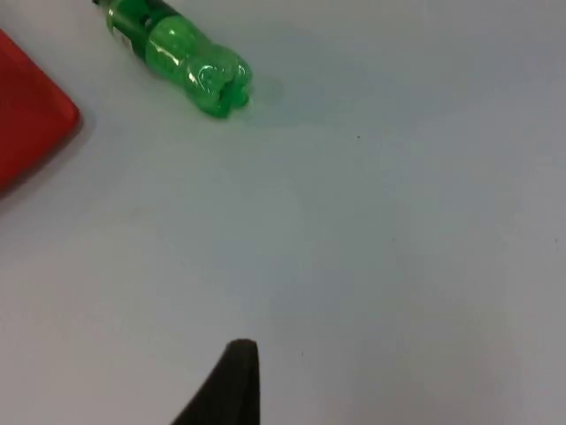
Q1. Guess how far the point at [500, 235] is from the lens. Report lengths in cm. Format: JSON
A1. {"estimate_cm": 43.2}

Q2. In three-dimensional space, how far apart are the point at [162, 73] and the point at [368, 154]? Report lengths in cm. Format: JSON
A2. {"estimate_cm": 21.6}

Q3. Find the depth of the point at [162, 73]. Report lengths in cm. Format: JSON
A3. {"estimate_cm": 52.7}

